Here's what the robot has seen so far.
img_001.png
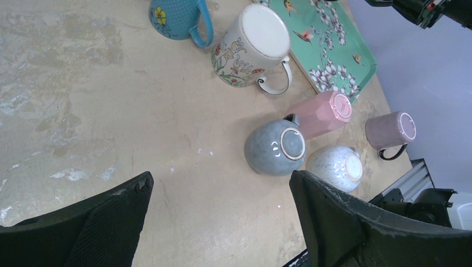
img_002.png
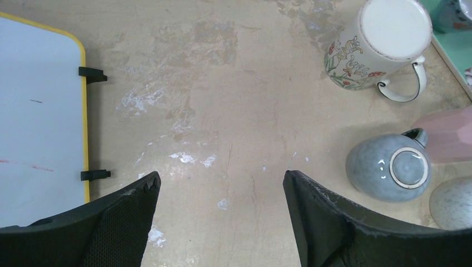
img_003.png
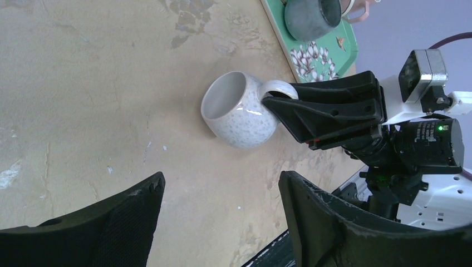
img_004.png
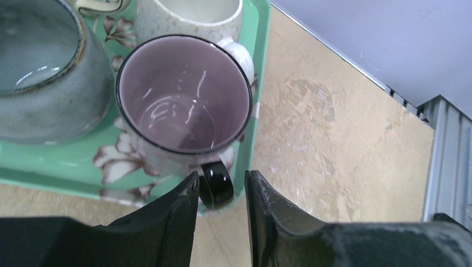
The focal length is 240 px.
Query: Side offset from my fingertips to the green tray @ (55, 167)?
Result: left by 141 mm
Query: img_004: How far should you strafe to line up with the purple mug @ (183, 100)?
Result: left by 41 mm
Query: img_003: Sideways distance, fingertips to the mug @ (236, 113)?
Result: right by 5 mm
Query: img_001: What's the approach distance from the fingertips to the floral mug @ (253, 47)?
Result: 260 mm
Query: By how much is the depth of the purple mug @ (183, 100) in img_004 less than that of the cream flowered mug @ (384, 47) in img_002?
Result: 91 mm
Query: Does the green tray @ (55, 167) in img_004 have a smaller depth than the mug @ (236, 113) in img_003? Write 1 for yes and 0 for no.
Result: 1
